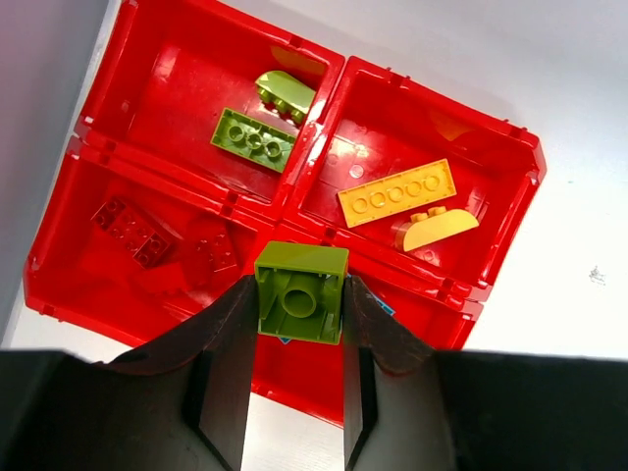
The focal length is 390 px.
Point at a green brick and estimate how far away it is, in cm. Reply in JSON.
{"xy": [299, 277], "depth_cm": 13.9}
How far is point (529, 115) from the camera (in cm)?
33.0
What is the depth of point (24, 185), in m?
0.334
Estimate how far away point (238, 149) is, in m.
0.314
